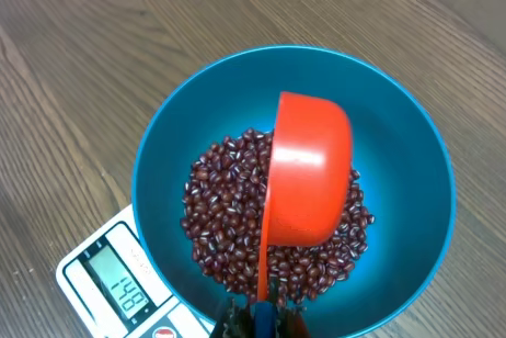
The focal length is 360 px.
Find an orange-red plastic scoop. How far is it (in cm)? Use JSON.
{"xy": [311, 146], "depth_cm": 13.1}
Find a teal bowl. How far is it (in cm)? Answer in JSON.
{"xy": [223, 102], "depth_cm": 23.2}
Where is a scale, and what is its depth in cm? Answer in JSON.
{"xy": [150, 335], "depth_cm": 23.6}
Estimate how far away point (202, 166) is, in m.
0.239
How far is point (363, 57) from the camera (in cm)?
34.6
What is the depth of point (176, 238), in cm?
21.2
